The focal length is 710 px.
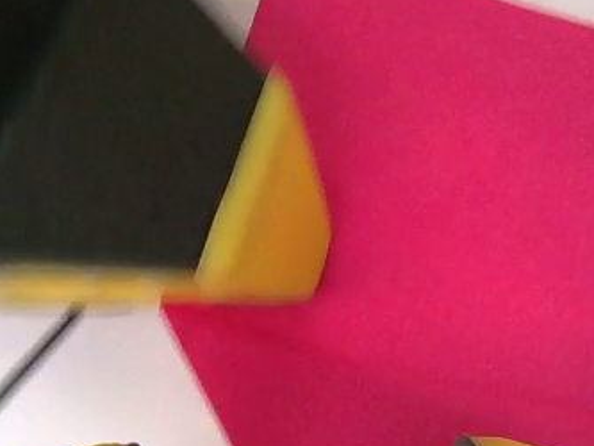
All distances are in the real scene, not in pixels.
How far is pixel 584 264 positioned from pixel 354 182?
0.190ft

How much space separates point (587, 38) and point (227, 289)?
13.1 centimetres

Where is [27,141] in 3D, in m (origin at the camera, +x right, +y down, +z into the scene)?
(-0.035, -0.011, 0.092)

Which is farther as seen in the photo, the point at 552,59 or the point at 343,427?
the point at 552,59

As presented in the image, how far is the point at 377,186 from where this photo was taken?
179mm

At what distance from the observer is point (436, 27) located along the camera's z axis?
19.7 cm

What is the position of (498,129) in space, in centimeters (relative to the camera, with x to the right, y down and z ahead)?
(5.1, -2.4, 17.9)

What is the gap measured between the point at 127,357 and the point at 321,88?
0.09 m

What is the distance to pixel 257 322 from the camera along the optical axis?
167 mm

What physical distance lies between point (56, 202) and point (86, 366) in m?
0.10

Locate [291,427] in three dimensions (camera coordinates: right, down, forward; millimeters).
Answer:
(-1, 45, 155)

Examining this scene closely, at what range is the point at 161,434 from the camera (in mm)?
165

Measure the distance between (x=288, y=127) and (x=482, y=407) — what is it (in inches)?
3.02

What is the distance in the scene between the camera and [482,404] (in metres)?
0.15

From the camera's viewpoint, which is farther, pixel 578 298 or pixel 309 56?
pixel 309 56

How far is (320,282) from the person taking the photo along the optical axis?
0.17m

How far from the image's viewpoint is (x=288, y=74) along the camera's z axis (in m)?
0.20

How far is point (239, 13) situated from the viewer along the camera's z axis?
222mm

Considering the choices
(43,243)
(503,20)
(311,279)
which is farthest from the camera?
(503,20)

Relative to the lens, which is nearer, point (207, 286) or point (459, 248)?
point (207, 286)

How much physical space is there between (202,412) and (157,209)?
0.266ft

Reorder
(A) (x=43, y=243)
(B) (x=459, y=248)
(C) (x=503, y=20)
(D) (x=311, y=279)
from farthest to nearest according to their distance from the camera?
1. (C) (x=503, y=20)
2. (B) (x=459, y=248)
3. (D) (x=311, y=279)
4. (A) (x=43, y=243)

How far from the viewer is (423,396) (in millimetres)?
153
